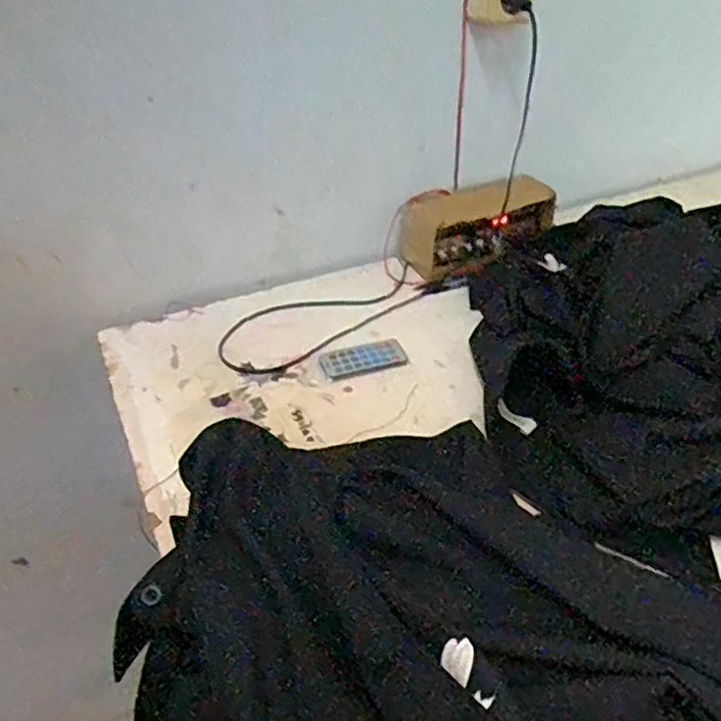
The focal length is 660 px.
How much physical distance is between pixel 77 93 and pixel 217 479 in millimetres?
321

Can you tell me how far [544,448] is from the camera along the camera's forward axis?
53.3 centimetres

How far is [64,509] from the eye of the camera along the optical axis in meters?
0.874

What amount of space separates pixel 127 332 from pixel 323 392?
23.4 centimetres

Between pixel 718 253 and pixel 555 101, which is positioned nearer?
pixel 718 253

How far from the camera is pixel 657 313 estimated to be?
0.588 meters

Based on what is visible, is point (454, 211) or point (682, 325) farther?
point (454, 211)

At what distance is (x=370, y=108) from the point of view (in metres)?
0.739

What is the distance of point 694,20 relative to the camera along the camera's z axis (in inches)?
35.21

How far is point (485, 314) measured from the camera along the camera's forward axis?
695mm

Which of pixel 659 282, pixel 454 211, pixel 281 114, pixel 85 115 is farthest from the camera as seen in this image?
pixel 454 211

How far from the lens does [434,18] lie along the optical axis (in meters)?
0.700

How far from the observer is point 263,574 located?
37.9 cm

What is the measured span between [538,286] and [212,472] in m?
0.422

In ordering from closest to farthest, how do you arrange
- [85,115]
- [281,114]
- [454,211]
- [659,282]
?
[85,115] < [659,282] < [281,114] < [454,211]

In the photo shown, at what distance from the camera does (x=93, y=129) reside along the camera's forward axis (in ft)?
1.808

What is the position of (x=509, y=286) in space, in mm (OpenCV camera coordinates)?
(160, -79, 705)

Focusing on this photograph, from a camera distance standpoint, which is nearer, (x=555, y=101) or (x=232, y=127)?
(x=232, y=127)

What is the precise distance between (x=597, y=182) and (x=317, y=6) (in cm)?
49.5

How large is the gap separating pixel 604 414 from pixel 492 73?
0.437 metres

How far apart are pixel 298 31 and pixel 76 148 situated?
0.243 meters

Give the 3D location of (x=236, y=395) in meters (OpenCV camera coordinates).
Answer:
(-0.118, 0.033, 0.627)

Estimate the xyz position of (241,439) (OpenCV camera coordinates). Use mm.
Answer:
(-74, 49, 411)
